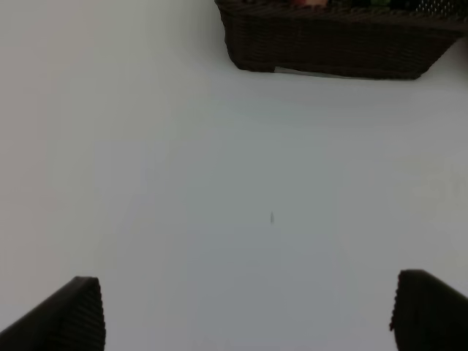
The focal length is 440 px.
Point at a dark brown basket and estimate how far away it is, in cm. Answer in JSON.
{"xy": [336, 44], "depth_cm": 48.1}
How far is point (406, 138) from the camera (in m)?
0.484
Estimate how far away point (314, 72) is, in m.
0.521
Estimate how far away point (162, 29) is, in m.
0.549
